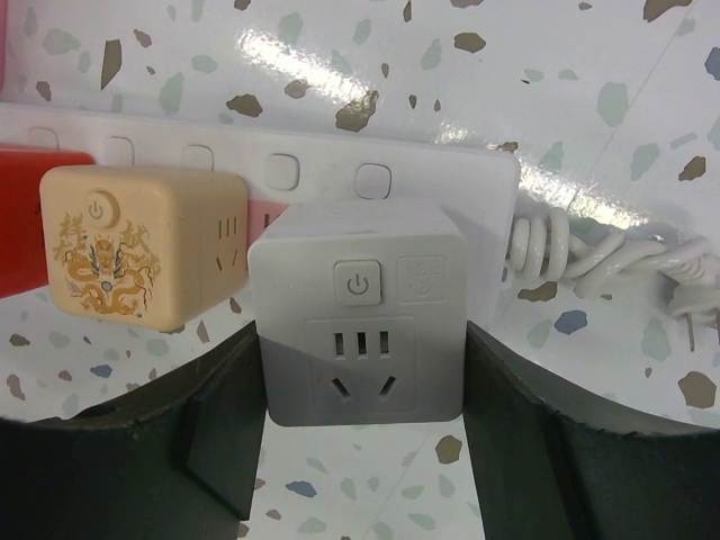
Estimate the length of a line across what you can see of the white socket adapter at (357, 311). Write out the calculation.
Physical size ≈ 5.7 cm
Edge pixels: (256, 315), (465, 308)
Apparent size = √((465 - 256)² + (315 - 308)²) = 209 px
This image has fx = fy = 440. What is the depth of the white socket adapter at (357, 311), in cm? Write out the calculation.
Distance = focal length × physical size / apparent size = 440 × 5.7 / 209 = 12.0 cm
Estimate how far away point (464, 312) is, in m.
0.121
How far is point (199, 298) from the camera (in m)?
0.172
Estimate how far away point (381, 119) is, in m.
0.215
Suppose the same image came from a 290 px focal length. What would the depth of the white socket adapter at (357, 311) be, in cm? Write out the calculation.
Distance = focal length × physical size / apparent size = 290 × 5.7 / 209 = 7.9 cm
